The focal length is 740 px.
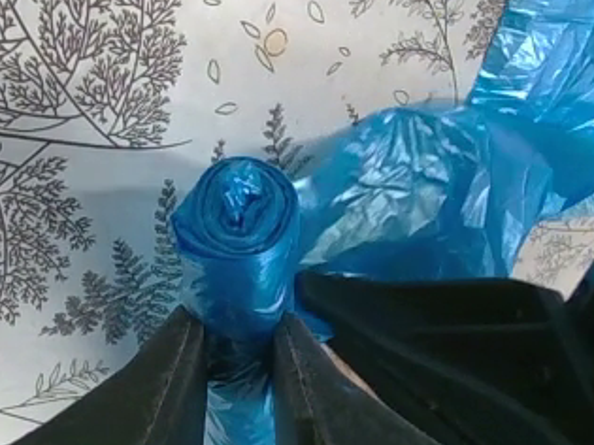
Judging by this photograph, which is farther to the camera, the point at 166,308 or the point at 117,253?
the point at 166,308

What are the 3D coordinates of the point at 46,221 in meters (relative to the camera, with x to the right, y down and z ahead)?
(-0.062, 0.000, 0.179)

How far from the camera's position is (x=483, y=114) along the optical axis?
0.267m

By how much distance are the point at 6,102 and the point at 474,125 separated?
160 millimetres

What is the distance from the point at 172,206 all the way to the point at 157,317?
0.039 metres

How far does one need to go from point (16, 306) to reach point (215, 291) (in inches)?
3.30

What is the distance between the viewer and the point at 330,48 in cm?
21.0

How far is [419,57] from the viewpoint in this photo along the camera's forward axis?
236mm

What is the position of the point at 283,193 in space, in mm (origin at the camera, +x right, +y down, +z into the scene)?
(-2, -5, 129)

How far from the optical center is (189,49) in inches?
7.12

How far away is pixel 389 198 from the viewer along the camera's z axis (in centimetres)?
24.0

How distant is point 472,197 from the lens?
25.9 centimetres

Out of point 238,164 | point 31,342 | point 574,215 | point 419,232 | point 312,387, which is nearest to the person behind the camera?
point 312,387

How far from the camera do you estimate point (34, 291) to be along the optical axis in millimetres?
189

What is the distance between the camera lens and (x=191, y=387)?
10.2 centimetres

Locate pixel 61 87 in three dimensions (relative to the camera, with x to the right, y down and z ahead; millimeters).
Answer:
(-53, -30, 164)

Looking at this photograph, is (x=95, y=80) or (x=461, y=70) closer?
(x=95, y=80)

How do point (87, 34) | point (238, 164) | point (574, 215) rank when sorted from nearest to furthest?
1. point (238, 164)
2. point (87, 34)
3. point (574, 215)

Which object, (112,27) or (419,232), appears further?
(419,232)

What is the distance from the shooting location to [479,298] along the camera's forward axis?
0.820 feet

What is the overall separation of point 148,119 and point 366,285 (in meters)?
0.094

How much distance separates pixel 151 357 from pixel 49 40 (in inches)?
3.24
